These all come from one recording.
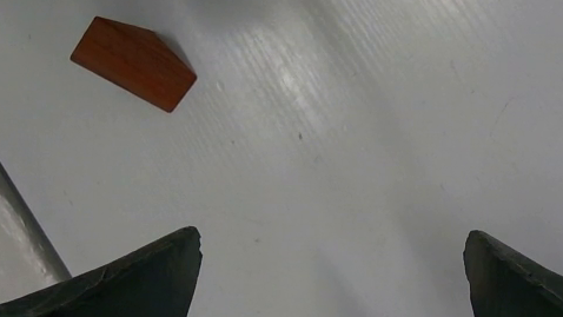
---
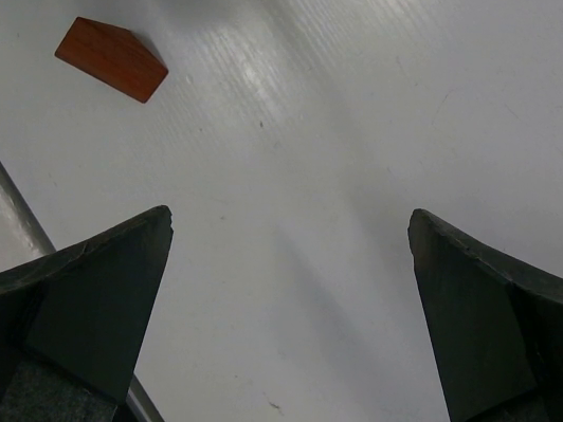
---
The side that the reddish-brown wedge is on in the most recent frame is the left.
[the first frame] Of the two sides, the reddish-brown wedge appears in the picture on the left.
